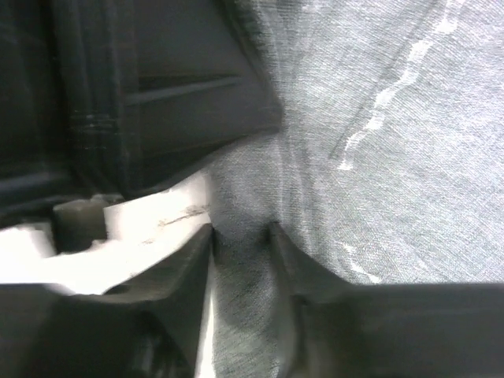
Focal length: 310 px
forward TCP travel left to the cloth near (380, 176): 1.9 centimetres
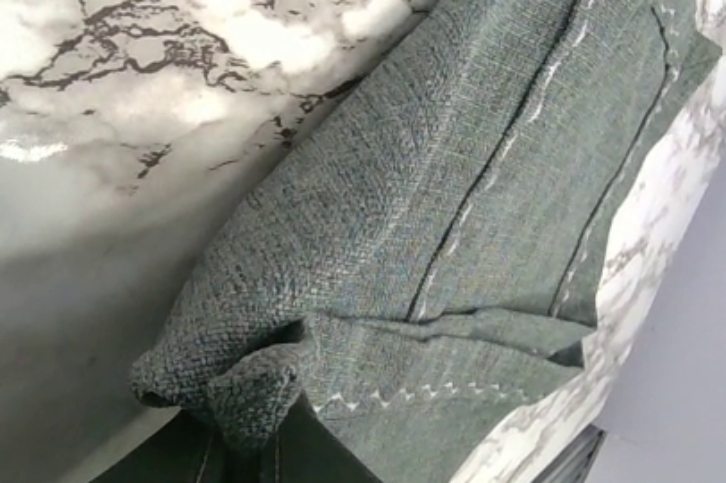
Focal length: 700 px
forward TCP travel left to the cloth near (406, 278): 5.2 centimetres
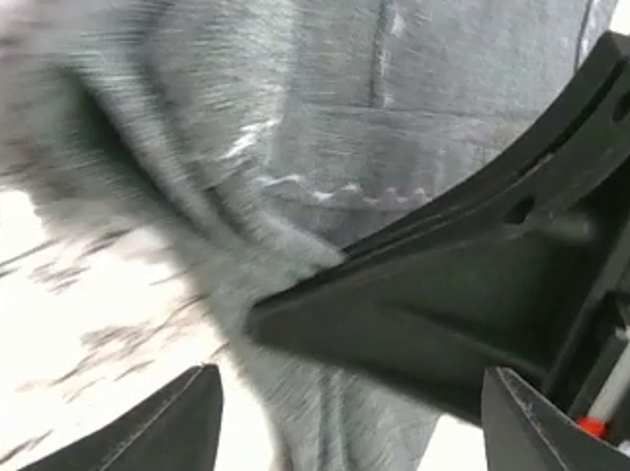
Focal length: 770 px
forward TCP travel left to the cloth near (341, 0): 12.1 centimetres
